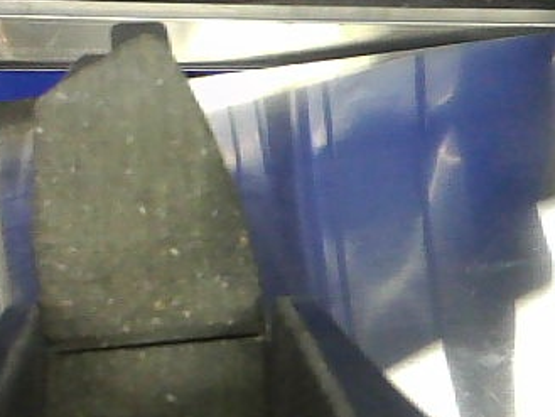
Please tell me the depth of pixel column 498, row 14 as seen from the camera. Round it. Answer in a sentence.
Pixel column 498, row 14 has a depth from the camera of 0.75 m.
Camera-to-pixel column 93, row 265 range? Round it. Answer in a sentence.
By my estimate, pixel column 93, row 265 is 0.11 m from the camera.
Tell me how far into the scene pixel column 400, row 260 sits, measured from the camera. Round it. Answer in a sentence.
Pixel column 400, row 260 lies at roughly 0.52 m from the camera.
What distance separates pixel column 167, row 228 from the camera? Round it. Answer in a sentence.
Relative to the camera, pixel column 167, row 228 sits at a depth of 0.12 m.
